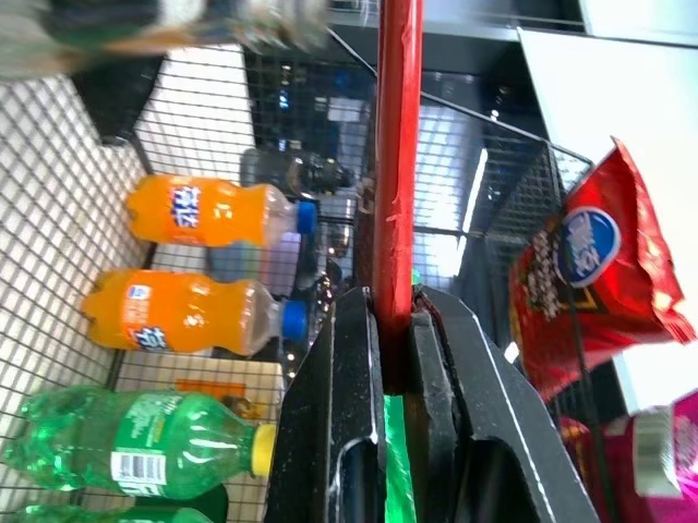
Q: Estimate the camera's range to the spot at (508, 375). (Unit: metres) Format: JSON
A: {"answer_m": 0.067}
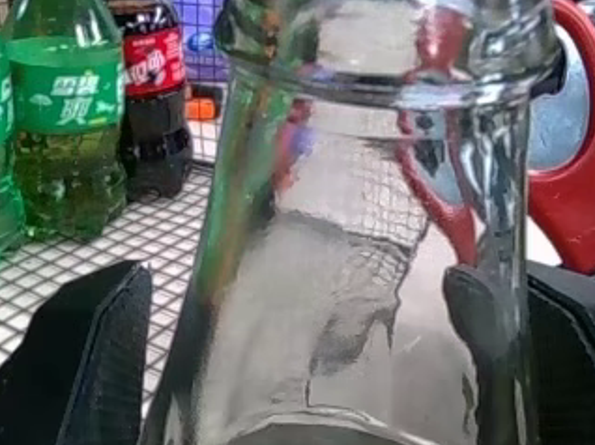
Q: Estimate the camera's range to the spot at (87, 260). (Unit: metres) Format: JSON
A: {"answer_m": 0.377}
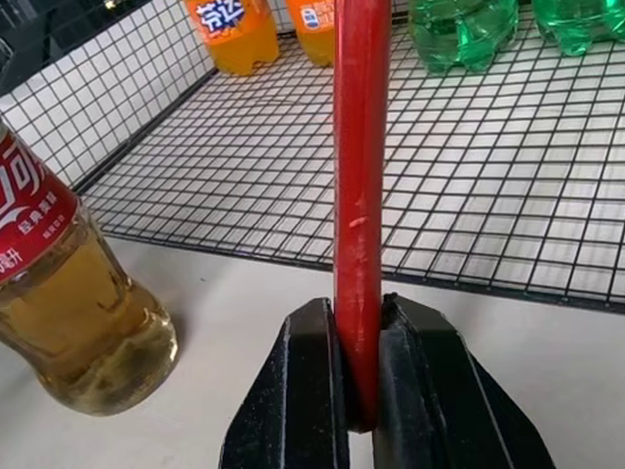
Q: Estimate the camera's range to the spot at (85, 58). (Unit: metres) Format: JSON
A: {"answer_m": 0.450}
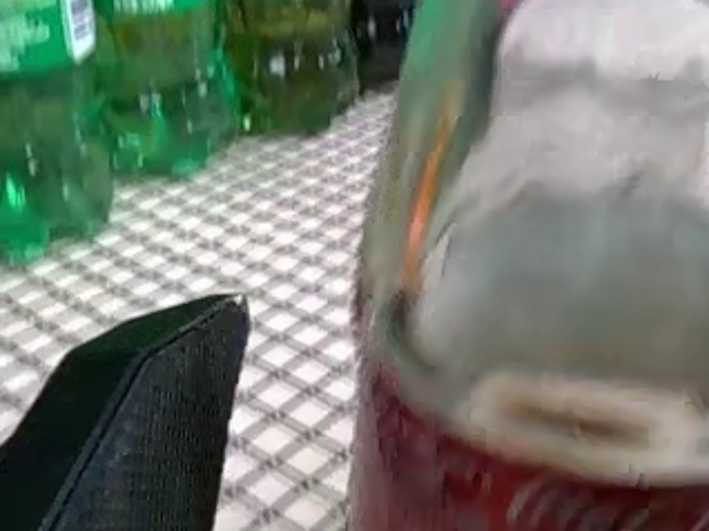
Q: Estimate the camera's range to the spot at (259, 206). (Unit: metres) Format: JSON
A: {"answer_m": 0.342}
